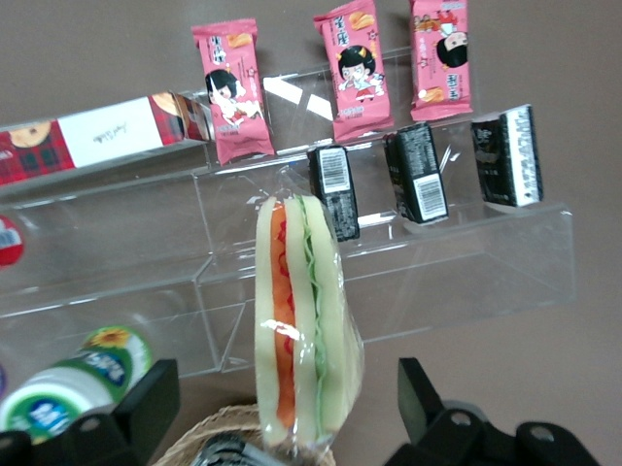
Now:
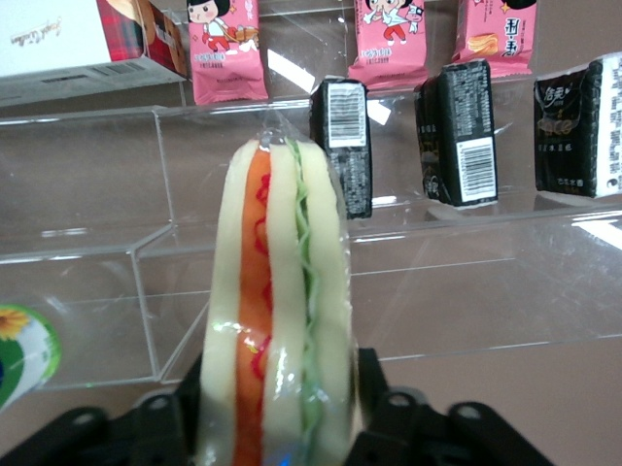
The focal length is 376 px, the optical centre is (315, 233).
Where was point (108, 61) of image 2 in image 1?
[161, 145]
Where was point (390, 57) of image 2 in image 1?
[363, 112]
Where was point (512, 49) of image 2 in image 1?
[454, 96]
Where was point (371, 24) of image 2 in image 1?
[346, 90]
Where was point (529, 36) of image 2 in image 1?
[466, 85]
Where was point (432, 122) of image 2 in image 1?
[396, 165]
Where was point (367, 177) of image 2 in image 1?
[353, 210]
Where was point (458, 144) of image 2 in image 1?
[414, 180]
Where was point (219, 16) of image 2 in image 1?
[232, 97]
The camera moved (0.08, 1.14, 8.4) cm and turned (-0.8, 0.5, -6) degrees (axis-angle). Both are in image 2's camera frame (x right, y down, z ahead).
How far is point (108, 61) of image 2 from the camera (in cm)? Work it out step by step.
In image 1: (161, 145)
Lens distortion: small
Corrected for the turn = (161, 145) rotated by (0.8, -0.5, 6) degrees = (167, 123)
Shift in y = 123 - 61 = 62 px
Pixels from centre = 123 - 233 = -110 px
Depth = (focal length * move down - pixels from centre * move ahead) / shift = (376 * 1.14 - (-110) * 8.4) / 62 = (428.64 - (-924)) / 62 = 1352.64 / 62 = 21.8 cm
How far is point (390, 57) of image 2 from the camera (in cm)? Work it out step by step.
In image 1: (363, 112)
Lens distortion: small
Corrected for the turn = (363, 112) rotated by (0.8, -0.5, 6) degrees = (373, 112)
Shift in y = 112 - 57 = 55 px
Pixels from centre = 112 - 233 = -121 px
Depth = (focal length * move down - pixels from centre * move ahead) / shift = (376 * 1.14 - (-121) * 8.4) / 55 = (428.64 - (-1016.4)) / 55 = 1445.04 / 55 = 26.3 cm
